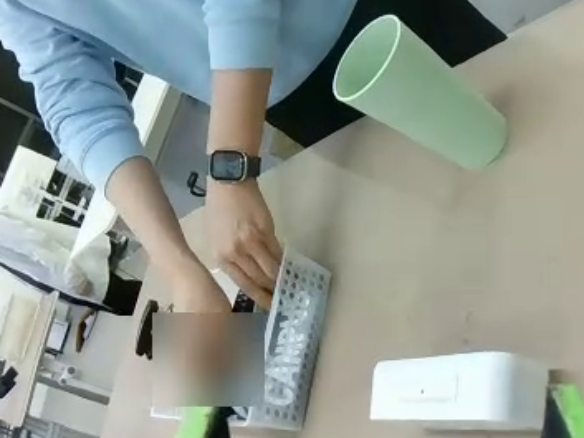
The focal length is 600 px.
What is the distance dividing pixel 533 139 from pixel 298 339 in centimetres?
33.5

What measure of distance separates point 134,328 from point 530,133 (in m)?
0.987

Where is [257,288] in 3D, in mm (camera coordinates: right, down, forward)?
(-40, 78, 666)

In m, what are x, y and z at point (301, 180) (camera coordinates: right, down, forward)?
(0.014, -0.056, 0.871)

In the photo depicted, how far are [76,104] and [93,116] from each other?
0.100 ft

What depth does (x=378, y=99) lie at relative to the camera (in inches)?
19.25

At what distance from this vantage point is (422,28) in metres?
0.804

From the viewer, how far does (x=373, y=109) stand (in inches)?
19.82

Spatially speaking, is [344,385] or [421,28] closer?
[344,385]

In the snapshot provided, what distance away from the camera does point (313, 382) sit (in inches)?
25.55

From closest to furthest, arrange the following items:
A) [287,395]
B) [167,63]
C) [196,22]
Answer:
[287,395]
[196,22]
[167,63]

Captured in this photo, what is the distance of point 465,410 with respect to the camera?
1.218 ft

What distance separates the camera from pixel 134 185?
0.763m

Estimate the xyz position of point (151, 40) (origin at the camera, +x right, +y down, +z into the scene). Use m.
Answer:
(-0.201, -0.249, 0.796)

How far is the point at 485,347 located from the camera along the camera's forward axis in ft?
1.526

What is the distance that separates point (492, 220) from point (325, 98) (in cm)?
43.1

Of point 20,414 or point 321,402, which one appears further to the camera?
point 20,414

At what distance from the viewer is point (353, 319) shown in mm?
635

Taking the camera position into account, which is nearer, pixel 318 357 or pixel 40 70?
pixel 318 357

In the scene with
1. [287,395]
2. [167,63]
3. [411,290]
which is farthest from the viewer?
[167,63]

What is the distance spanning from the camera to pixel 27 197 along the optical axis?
4.903 m

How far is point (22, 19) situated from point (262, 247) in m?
0.495

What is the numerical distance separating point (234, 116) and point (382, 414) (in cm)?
36.6
